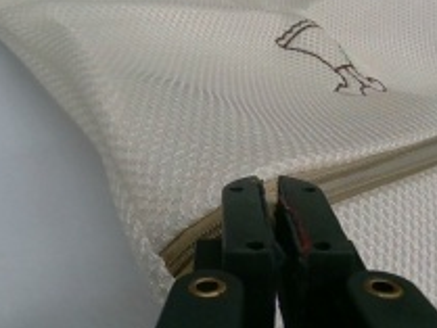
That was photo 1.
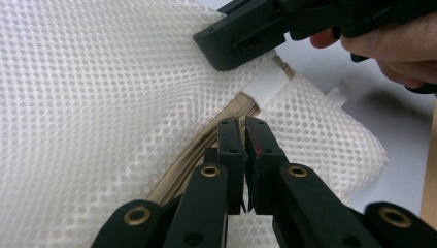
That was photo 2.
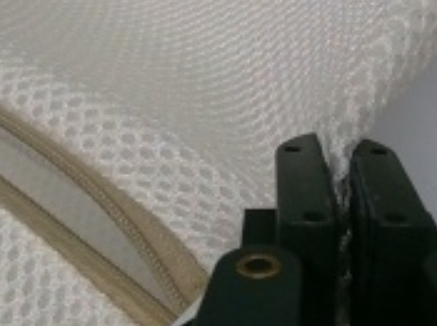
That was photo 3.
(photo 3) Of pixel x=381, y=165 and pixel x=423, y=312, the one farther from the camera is pixel x=381, y=165.
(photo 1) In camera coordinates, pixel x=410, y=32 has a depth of 0.343 m.
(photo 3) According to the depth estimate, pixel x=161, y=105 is 0.145 m from the camera.
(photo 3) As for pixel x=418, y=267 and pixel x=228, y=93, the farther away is pixel x=228, y=93.
